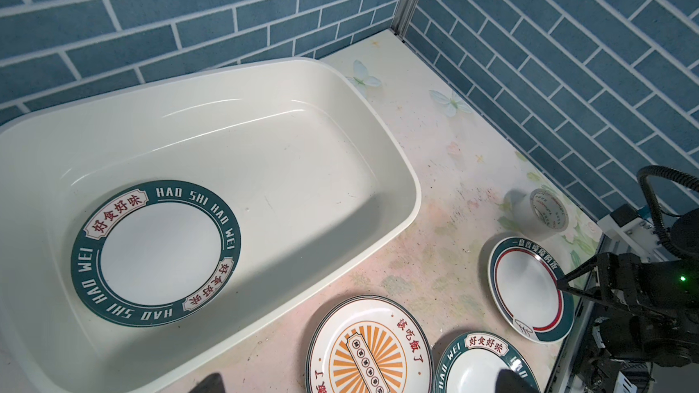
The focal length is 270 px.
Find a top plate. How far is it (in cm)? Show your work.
Position in the image: (157, 244)
Opposite edges: (123, 190), (186, 316)
Span in pixels = √((186 - 123)² + (316 - 190)²) = 141 px
Physical span ≈ 18.1 cm
Distance from the camera = focal length · physical span / span in pixels = 270 · 18.1 / 141 = 34.7 cm
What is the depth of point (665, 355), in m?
0.385
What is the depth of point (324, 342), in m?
0.373
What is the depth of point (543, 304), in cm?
50.6
